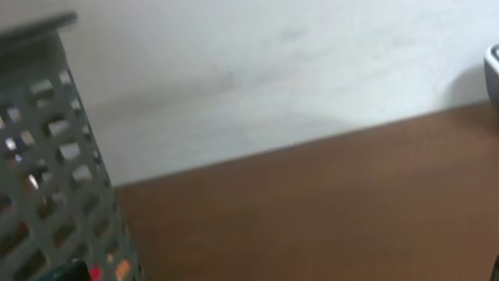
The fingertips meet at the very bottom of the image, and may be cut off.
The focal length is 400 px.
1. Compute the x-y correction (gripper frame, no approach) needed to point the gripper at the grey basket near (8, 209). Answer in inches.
left 7, then down 3
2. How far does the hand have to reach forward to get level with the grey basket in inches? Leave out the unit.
5
